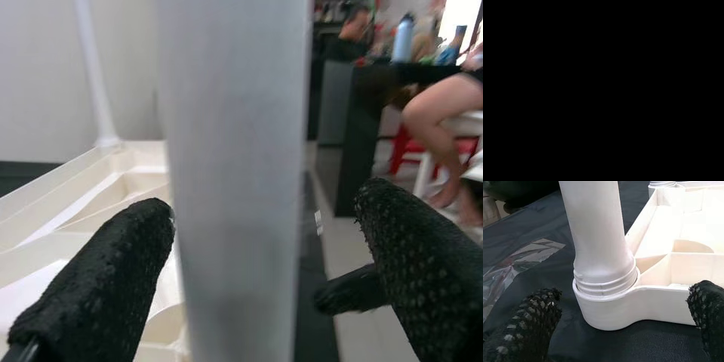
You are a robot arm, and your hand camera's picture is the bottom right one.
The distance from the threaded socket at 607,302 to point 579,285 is 2.7 cm.
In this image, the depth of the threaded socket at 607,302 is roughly 16.3 cm.
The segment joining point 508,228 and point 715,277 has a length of 41.5 cm.
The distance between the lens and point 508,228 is 45.8 cm.
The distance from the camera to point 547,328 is 8.5 cm.
